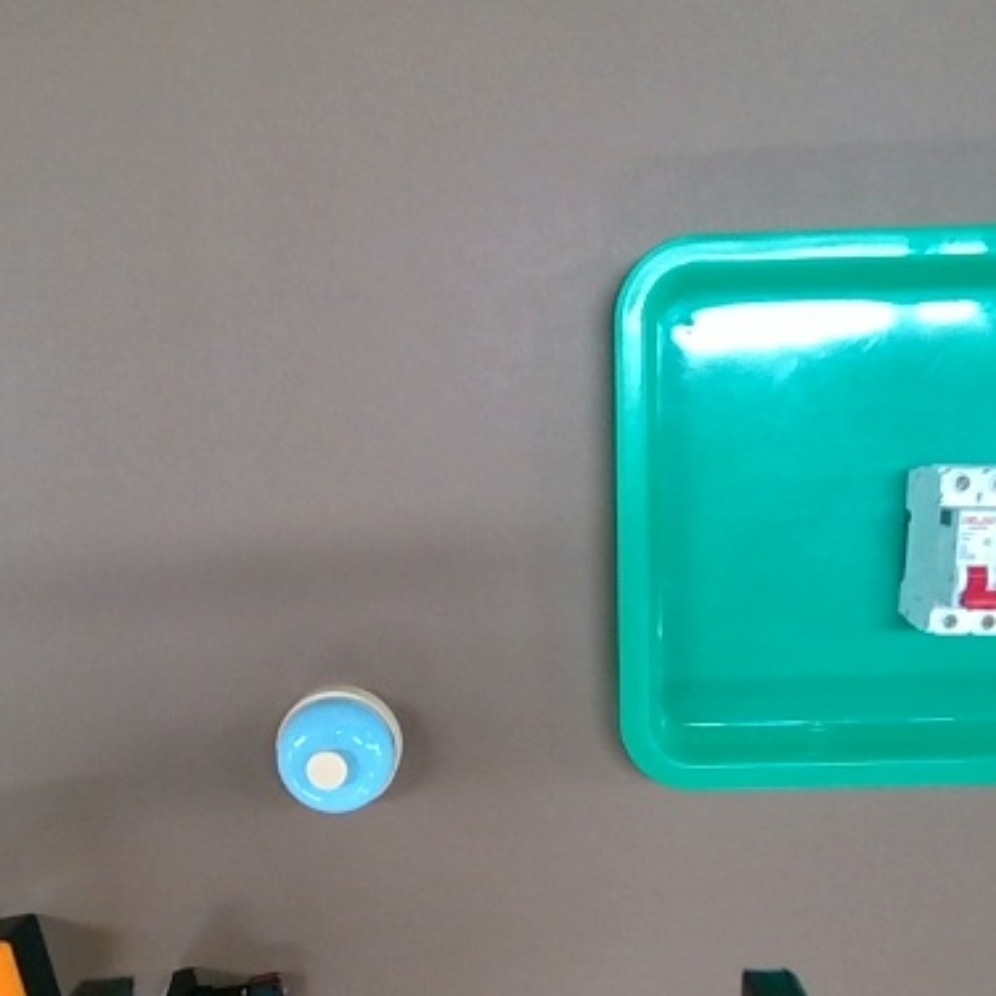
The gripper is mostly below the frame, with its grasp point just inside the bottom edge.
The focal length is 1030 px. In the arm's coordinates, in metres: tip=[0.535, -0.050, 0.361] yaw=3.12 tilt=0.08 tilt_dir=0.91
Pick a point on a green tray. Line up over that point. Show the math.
Green tray: at (766, 509)
Going straight down, the gripper lands at: (511, 607)
Gap right in the image ≈ 0.127 m
Gap up in the image ≈ 0.050 m
Image right, in the arm's axes = (cos(yaw), sin(yaw)) = (cos(3.12), sin(3.12)) = (-1.000, 0.022)
Image up, in the arm's axes = (-sin(yaw), cos(yaw)) = (-0.022, -1.000)
Move = gap right × image right + gap up × image up = 0.127 × (-1.000, 0.022) + 0.050 × (-0.022, -1.000) = (-0.128, -0.047) m
Goal = tip + move = (0.535, -0.050) + (-0.128, -0.047) = (0.407, -0.097) m
Distance to move = √((-0.128)² + (-0.047)²) = 0.136 m
Already lined up (within 0.02 m)? 0.136 ≥ 0.02, so no
